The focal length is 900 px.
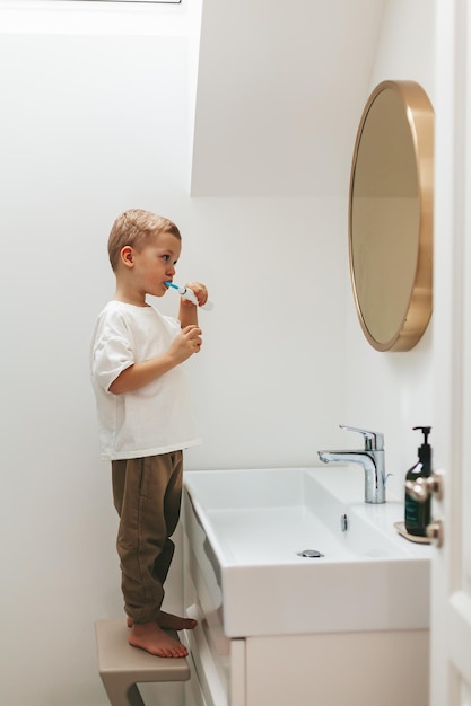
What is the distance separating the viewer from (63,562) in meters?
2.48

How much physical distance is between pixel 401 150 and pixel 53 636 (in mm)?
1599

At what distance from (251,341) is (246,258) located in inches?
9.0

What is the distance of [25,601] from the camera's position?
97.3 inches

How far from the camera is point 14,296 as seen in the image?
2436mm

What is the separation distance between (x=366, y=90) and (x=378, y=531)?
3.77 ft

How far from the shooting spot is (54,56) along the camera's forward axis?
2408 millimetres

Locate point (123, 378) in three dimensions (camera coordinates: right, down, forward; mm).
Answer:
(-256, 58, 2053)

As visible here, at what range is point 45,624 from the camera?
2482 mm

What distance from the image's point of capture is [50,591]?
248 centimetres

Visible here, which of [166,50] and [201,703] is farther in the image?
[166,50]

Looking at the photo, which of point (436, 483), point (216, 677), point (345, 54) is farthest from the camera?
point (345, 54)

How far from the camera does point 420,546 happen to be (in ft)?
5.33

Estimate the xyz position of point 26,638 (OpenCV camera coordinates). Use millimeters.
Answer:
(-578, 791, 2477)

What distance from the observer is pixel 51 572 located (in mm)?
2477

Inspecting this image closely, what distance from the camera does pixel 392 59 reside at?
2.08m

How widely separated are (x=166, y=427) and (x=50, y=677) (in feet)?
2.92

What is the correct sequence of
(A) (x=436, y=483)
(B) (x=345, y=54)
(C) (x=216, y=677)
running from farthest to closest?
(B) (x=345, y=54) → (C) (x=216, y=677) → (A) (x=436, y=483)

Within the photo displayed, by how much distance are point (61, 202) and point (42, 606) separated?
111cm

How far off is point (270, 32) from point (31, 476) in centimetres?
132

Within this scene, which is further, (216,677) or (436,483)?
(216,677)

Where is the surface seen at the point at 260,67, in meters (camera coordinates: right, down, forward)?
(0.06, -0.70, 2.19)
